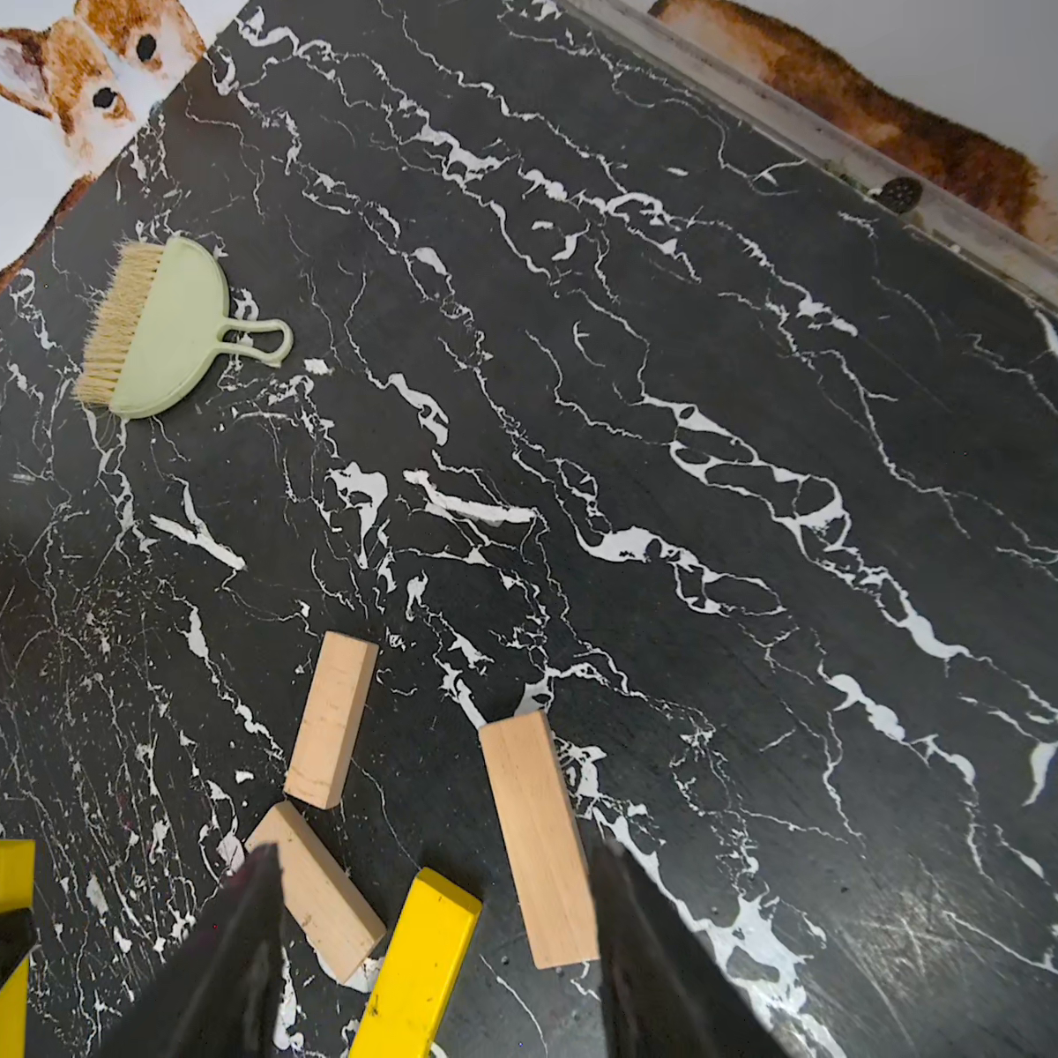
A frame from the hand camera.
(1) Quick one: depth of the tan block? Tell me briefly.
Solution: The distance between the lens and the tan block is 9.7 in.
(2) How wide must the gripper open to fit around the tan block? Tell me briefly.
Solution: The breadth of the tan block is about 1.2 in.
